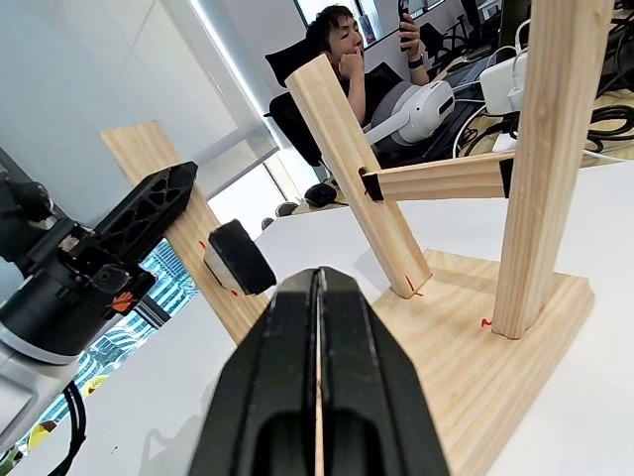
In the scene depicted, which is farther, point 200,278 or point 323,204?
point 323,204

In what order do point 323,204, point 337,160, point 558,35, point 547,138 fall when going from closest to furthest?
point 558,35
point 547,138
point 337,160
point 323,204

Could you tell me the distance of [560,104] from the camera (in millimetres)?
120

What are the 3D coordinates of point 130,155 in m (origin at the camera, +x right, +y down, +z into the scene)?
(-0.114, -0.062, 0.185)

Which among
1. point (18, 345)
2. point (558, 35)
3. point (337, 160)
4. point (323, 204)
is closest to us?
point (558, 35)

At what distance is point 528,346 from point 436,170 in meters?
0.13

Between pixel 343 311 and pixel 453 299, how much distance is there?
0.716ft

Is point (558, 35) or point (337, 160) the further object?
point (337, 160)

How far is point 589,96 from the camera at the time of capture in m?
0.12

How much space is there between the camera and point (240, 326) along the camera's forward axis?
222 millimetres

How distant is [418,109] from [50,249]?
571mm

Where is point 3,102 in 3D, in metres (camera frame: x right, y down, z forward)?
(-1.222, -0.599, 1.142)

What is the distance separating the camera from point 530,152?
0.454ft

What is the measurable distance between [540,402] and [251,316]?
0.20 m

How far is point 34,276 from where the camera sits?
16.3 centimetres

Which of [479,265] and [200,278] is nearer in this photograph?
[200,278]

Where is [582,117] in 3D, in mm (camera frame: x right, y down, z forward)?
(115, -60, 128)

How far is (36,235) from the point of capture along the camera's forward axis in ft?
0.55

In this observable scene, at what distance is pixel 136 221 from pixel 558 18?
0.21 meters

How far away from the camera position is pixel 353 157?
247mm

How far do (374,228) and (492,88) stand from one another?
0.40 metres

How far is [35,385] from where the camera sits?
162mm

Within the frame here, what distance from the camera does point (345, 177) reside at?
247mm
